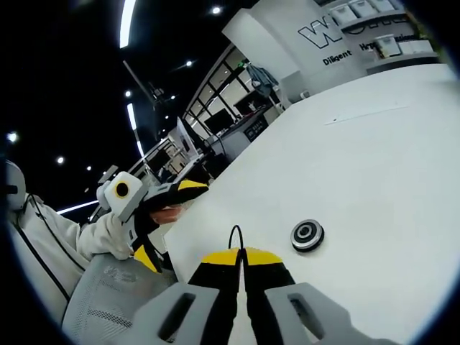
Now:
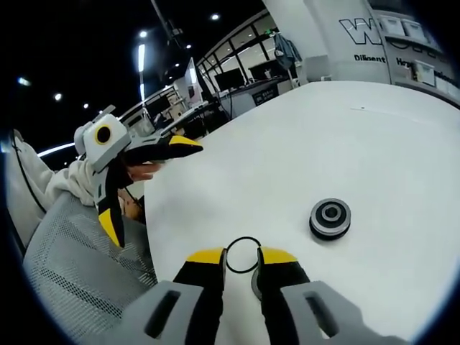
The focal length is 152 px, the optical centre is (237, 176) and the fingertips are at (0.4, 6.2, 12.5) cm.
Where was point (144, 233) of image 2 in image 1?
[173, 275]
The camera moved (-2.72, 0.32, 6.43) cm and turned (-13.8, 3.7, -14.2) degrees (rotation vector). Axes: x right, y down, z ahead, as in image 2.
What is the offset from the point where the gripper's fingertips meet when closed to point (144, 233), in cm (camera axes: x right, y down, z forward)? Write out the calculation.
In image 1: (173, 275)
Lens distortion: too large to triangulate
Estimated depth ≈ 24.9 cm
Right of the camera ≈ -18.9 cm
Down from the camera ≈ 11.4 cm
Offset = (right, down, depth) − fingertips = (-18.9, 11.4, 24.9) − (0.4, 6.2, 12.5) = (-19.3, 5.2, 12.4) cm
Would the fingertips close on that exact spot? no
